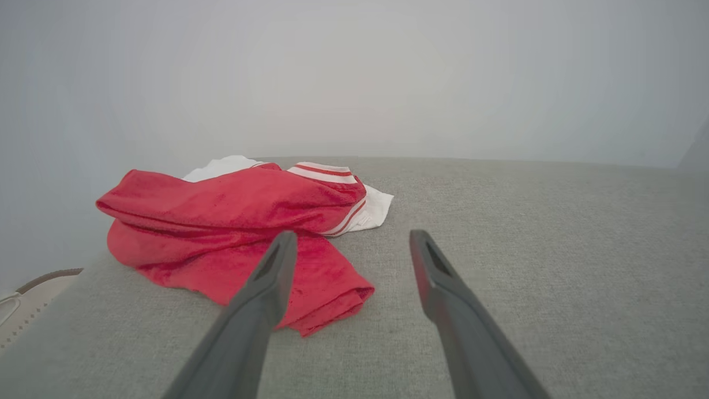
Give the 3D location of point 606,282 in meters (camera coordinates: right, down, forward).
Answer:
(0.192, 0.064, 0.208)

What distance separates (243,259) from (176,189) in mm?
97

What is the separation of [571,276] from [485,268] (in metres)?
0.065

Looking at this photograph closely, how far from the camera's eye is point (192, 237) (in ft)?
0.739

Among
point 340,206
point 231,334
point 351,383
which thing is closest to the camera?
point 231,334

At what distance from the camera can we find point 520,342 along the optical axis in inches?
7.24

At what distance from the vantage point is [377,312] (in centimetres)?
20.9

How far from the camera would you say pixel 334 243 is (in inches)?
10.42

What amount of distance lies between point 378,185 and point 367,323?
174 millimetres

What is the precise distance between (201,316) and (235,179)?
0.375 feet

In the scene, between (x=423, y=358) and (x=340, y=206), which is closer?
(x=423, y=358)

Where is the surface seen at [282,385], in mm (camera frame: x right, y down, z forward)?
(-46, 119, 181)

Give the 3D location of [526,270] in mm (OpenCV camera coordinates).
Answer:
(138, 57, 224)

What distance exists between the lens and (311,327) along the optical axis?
0.197 m

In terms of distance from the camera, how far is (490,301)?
0.682 feet

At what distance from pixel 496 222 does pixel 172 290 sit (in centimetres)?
30.4

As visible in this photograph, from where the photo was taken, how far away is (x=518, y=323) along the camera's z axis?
19.3 centimetres

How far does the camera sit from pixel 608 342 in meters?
0.178

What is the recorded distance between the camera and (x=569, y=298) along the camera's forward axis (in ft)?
0.663

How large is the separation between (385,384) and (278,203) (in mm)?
146

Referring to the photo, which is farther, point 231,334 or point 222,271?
point 222,271

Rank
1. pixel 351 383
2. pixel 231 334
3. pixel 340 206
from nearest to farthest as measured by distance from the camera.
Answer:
pixel 231 334 < pixel 351 383 < pixel 340 206
